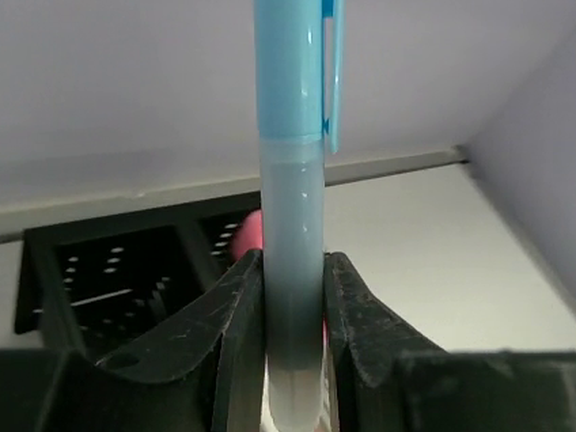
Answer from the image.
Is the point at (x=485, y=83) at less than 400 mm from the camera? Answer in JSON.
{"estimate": false}
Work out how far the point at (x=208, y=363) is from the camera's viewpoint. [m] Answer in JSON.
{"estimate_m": 0.074}
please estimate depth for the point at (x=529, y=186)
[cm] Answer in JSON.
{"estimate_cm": 77.5}
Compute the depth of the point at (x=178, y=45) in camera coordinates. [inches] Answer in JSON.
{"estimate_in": 16.0}
